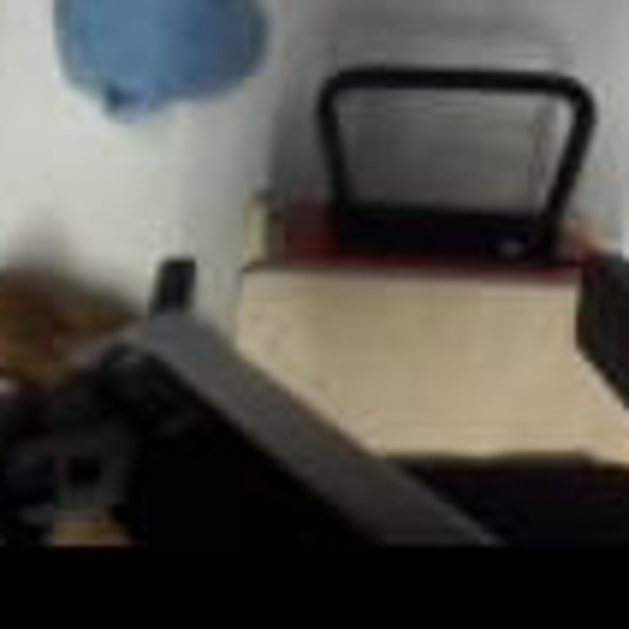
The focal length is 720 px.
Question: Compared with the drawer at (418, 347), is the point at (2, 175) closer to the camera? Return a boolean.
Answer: False

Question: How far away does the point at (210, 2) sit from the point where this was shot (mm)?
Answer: That's 249 millimetres.

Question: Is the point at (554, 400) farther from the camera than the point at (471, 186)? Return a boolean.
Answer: False

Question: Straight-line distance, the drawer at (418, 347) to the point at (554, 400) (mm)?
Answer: Somewhere around 46 millimetres.

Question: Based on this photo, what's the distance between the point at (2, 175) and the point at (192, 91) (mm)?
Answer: The distance is about 108 millimetres.

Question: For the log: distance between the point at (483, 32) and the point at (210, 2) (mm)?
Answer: ~123 millimetres

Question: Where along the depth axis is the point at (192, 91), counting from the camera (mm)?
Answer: The depth is 263 millimetres.

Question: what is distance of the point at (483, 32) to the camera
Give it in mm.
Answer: That's 301 millimetres.

